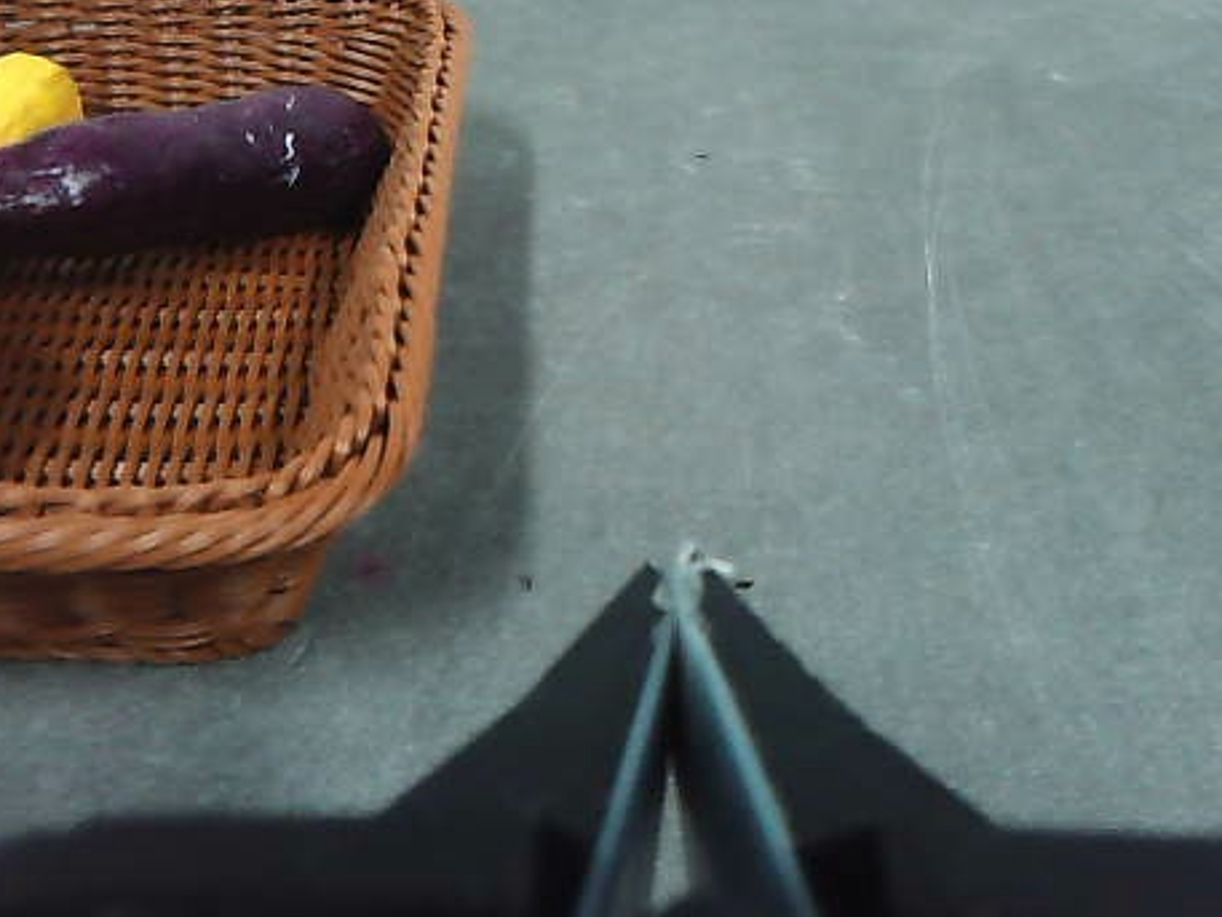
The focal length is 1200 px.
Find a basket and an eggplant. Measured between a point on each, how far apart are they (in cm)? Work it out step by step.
Basket: pixel (191, 413), depth ~ 31.6 cm
Eggplant: pixel (290, 159), depth ~ 35.9 cm
Difference across the image ~ 7.4 cm
Depth difference = 35.9 - 31.6 = 4.3 cm
Total distance = sqrt(difference across the image**2 + depth difference**2) = sqrt(7.4**2 + 4.3**2) = 8.6 cm
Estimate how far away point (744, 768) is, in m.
0.087
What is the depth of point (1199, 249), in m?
0.457
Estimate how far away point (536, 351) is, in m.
0.363
